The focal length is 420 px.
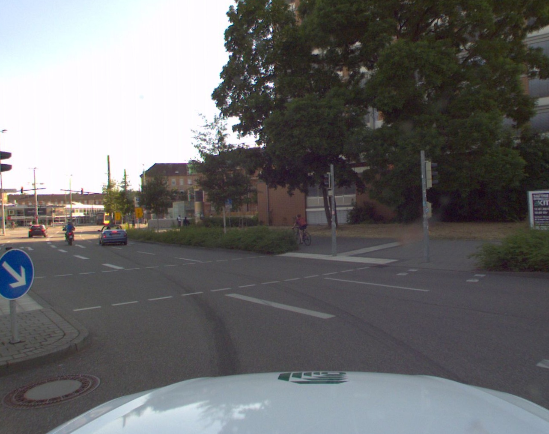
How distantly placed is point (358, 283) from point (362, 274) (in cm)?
153

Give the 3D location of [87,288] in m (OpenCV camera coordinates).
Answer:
(-4.45, 1.70, 10.41)

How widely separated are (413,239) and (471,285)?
10884 mm

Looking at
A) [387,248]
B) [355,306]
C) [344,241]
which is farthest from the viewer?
[344,241]

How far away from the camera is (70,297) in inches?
361

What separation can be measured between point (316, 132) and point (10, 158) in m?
14.4

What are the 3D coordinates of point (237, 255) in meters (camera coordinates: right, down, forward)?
(-1.58, 1.67, 18.74)

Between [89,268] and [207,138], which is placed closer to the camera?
[89,268]

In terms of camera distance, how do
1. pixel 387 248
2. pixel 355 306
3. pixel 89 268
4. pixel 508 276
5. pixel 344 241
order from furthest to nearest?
1. pixel 344 241
2. pixel 387 248
3. pixel 89 268
4. pixel 508 276
5. pixel 355 306

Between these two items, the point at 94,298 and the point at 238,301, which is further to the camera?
the point at 94,298

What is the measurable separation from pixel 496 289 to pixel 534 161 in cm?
2069

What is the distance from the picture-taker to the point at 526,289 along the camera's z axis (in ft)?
25.9

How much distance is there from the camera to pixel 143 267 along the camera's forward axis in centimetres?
1465

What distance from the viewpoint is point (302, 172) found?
27672mm

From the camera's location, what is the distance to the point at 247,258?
55.0 feet

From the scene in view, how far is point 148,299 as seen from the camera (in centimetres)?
845

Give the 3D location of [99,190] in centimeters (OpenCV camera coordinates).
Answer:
(-2114, -326, 5264)

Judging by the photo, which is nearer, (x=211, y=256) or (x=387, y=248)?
(x=387, y=248)

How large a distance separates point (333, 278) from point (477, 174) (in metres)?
13.7

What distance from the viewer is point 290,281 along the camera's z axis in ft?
34.0

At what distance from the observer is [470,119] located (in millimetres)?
20236

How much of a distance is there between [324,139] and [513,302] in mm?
15635

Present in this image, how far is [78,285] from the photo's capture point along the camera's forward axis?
10909mm
